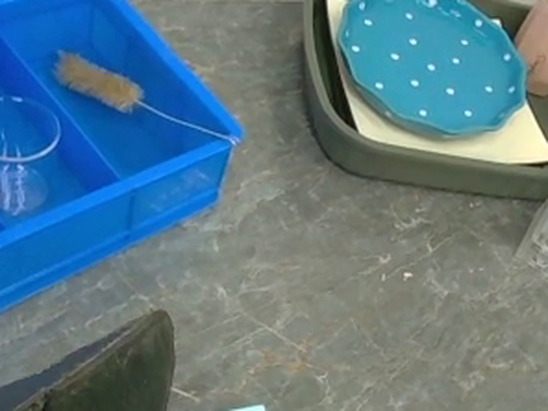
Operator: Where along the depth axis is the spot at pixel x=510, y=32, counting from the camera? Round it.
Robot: 32 in.
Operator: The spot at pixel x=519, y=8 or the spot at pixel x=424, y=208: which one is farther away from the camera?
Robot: The spot at pixel x=519, y=8.
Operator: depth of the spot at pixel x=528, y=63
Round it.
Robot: 30 in.
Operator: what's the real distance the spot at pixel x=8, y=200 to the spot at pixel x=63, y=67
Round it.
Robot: 5 in.
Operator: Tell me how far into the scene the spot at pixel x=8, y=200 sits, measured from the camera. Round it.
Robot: 22 in.
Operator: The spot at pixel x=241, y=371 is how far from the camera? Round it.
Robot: 21 in.
